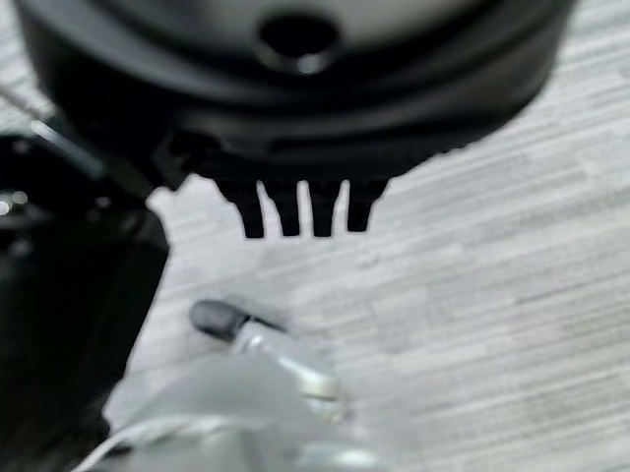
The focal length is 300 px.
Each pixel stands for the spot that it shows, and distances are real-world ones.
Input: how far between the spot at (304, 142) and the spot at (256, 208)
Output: The straight-line distance between the spot at (304, 142) and the spot at (256, 208) is 6.4 cm.
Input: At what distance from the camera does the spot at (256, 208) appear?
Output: The spot at (256, 208) sits 12.3 cm from the camera.
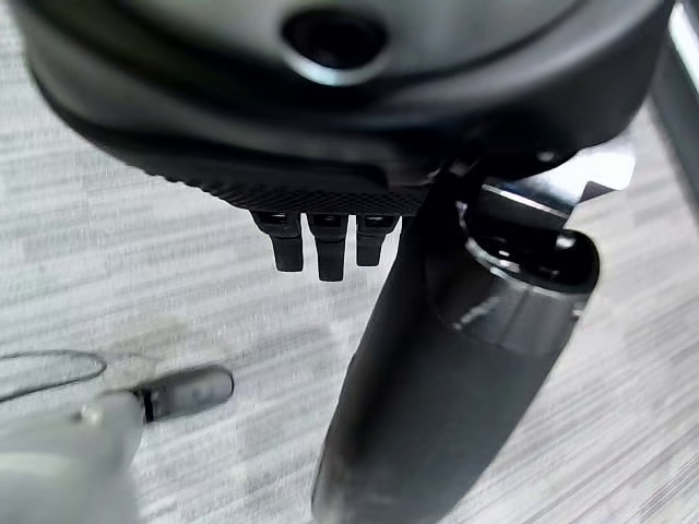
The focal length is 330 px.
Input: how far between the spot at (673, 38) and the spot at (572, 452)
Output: The straight-line distance between the spot at (673, 38) and the spot at (572, 452) is 112.2 cm.
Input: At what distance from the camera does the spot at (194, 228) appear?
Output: The spot at (194, 228) sits 56.6 cm from the camera.
